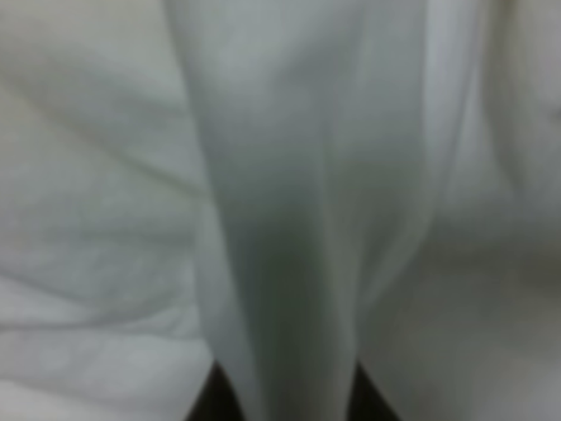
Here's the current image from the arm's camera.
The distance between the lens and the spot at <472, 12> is 0.110 meters.
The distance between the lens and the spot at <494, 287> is 0.146 meters.
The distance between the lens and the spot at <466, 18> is 0.110 meters.
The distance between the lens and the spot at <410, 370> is 0.151 meters.
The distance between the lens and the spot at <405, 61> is 0.113 meters.
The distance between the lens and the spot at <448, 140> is 0.123 meters.
